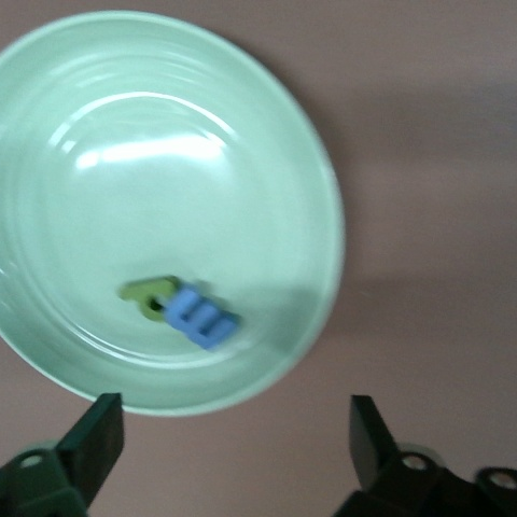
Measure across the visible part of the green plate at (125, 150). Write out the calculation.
True span: about 19.7 cm
Edge pixels: (15, 42), (271, 383)
Apparent span = sqrt((271 - 15)^2 + (383 - 42)^2) = 426 px
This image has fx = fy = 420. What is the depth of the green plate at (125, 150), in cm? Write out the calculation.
Depth = focal length * true span / apparent span = 420 * 19.7 / 426 = 19.4 cm
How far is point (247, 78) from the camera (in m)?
0.179
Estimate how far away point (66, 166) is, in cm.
21.8
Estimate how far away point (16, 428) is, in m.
0.282
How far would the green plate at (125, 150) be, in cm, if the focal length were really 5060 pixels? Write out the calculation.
Depth = focal length * true span / apparent span = 5060 * 19.7 / 426 = 234.0 cm
